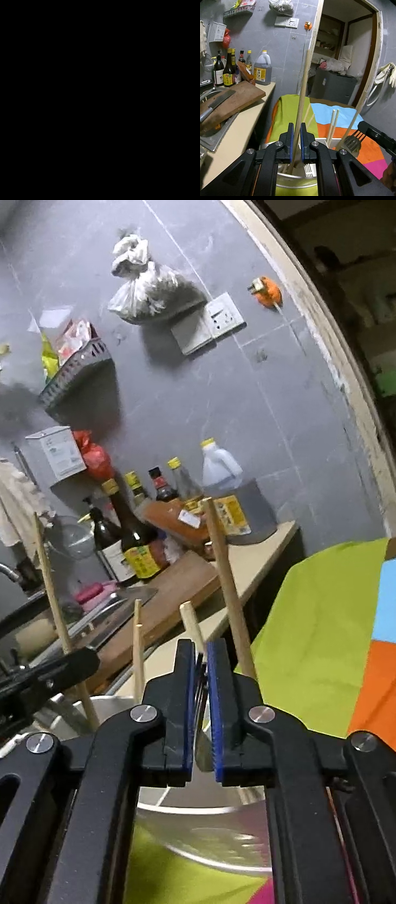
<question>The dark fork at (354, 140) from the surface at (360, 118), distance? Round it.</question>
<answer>0.43 m</answer>
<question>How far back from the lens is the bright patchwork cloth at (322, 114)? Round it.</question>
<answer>0.42 m</answer>
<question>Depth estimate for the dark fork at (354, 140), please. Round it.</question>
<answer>0.14 m</answer>
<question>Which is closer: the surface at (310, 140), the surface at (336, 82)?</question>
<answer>the surface at (310, 140)</answer>
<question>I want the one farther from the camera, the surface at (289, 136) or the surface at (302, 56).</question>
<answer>the surface at (302, 56)</answer>
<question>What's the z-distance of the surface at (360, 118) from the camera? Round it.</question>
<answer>0.46 m</answer>
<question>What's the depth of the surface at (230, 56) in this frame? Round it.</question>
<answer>0.44 m</answer>
